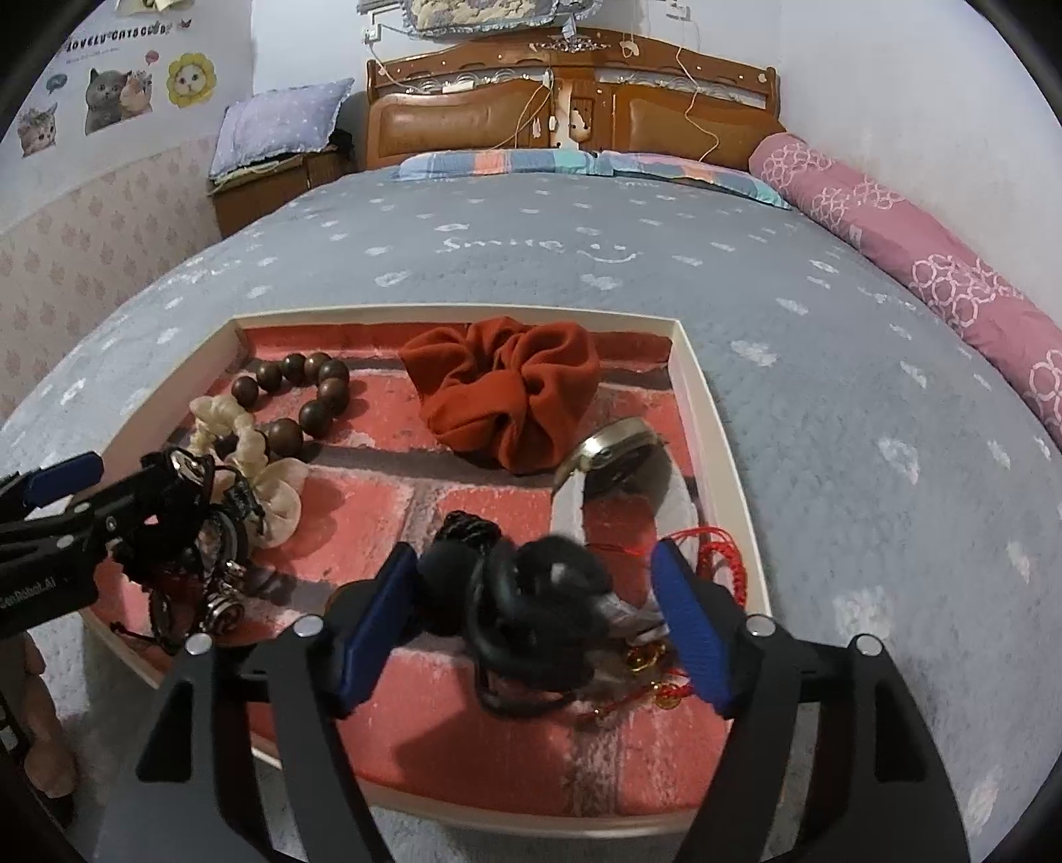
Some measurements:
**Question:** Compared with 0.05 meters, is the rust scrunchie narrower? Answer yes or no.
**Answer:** No

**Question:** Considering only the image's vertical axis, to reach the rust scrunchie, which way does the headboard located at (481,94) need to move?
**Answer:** Down

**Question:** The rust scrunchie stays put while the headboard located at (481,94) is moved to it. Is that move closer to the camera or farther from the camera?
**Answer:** Closer

